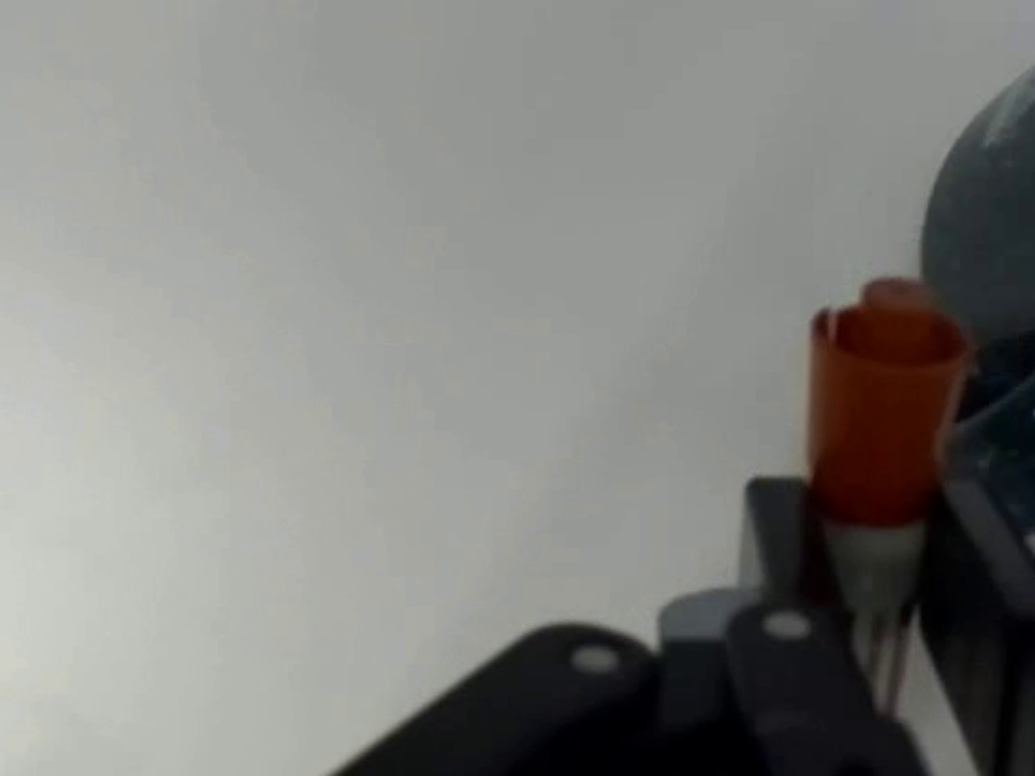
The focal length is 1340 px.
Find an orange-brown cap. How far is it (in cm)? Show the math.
Location: (889, 346)
Endpoints: (879, 524), (894, 278)
Span in the image = sqrt((894 - 879)**2 + (524 - 278)**2) = 246 px
Physical span ~ 3.0 cm
Distance from the camera = focal length * physical span / span in the image = 1340 * 3.0 / 246 = 16.3 cm
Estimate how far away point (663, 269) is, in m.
0.294
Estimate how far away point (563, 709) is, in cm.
11.2
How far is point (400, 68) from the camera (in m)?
0.288
